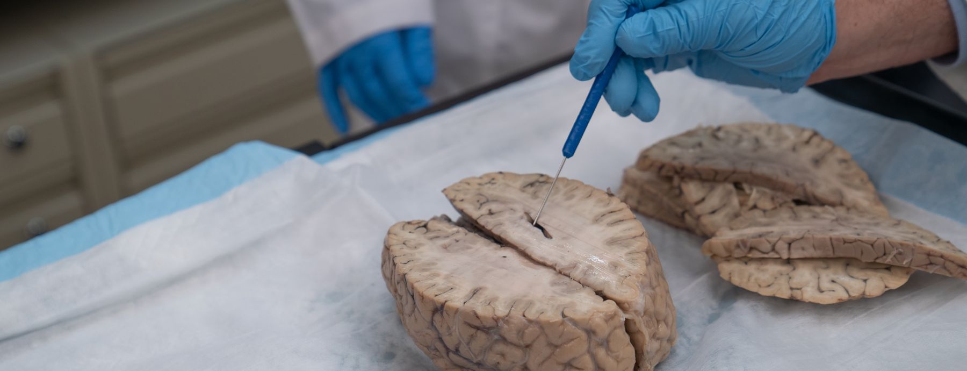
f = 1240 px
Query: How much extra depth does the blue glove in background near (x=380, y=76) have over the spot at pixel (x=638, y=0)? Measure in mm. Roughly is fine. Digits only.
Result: 258
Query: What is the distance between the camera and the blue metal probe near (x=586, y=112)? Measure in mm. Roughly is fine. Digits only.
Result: 699
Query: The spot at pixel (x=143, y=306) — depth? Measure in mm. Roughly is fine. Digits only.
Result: 719
